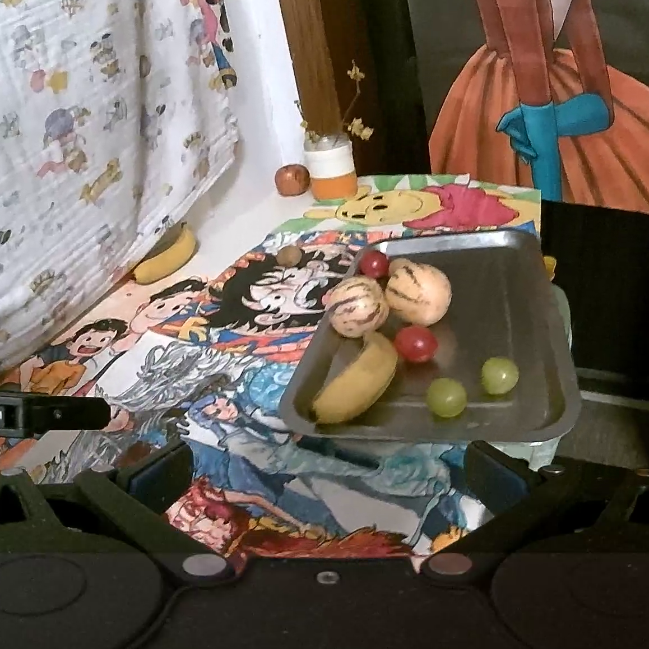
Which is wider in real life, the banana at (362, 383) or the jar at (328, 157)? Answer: jar
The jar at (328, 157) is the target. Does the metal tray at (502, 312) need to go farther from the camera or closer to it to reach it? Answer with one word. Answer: farther
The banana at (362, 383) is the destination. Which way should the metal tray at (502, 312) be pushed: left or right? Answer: left
